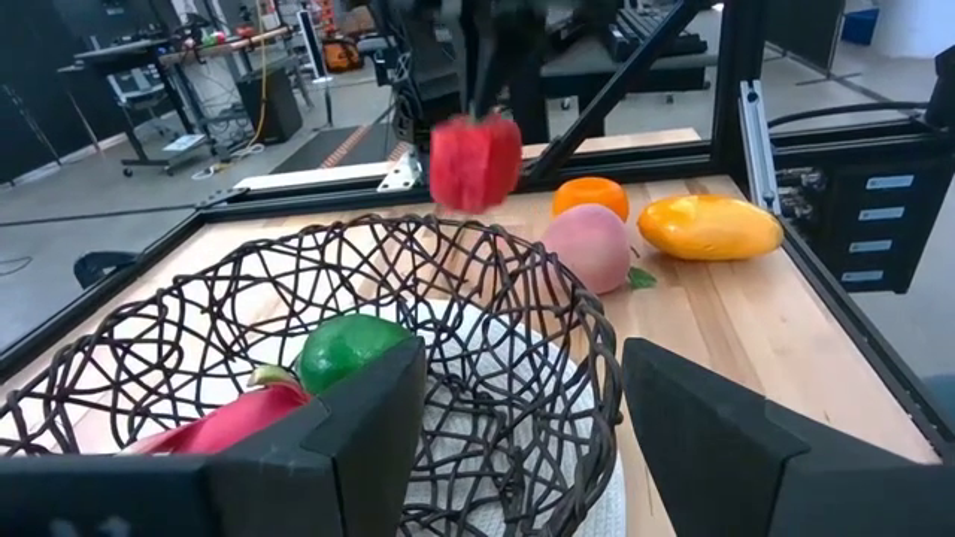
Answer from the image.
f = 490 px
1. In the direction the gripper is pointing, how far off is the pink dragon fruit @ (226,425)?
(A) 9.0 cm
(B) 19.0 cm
A
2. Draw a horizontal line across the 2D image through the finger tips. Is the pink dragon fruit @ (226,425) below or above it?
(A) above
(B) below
B
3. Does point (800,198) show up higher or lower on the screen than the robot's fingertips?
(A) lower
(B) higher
B
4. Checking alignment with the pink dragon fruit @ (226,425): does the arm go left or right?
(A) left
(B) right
A
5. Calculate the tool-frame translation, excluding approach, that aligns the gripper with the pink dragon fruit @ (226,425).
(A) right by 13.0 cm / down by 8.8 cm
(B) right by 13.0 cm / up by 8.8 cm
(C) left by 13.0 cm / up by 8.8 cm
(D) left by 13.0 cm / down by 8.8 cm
D
